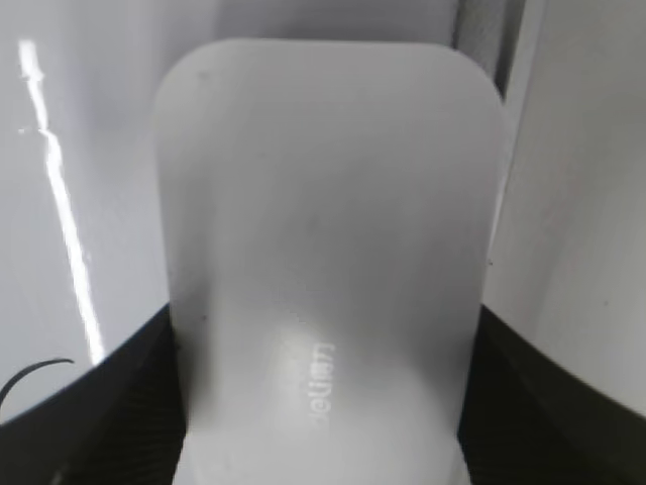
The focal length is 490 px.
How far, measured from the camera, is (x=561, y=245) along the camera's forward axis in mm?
143

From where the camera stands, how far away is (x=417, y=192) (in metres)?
0.090

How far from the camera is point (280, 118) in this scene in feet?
0.285

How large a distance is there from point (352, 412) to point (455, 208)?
50 mm

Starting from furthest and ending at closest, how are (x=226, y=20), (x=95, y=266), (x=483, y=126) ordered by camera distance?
1. (x=95, y=266)
2. (x=226, y=20)
3. (x=483, y=126)

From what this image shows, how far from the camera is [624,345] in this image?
0.508 ft

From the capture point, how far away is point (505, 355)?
0.293ft

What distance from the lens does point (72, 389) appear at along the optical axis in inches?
3.13

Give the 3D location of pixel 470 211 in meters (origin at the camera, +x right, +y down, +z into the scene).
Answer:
(0.027, -0.002, 0.092)

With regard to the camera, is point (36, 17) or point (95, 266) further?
point (95, 266)

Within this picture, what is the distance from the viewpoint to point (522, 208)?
13.9 cm

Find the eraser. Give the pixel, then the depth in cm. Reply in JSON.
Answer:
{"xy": [323, 201], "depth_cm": 9.1}

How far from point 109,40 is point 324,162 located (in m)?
0.068

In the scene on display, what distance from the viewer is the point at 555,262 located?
145mm

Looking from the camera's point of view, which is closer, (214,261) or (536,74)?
(214,261)

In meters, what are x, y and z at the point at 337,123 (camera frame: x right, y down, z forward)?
(0.002, -0.018, 0.087)

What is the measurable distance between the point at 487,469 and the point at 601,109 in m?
0.091
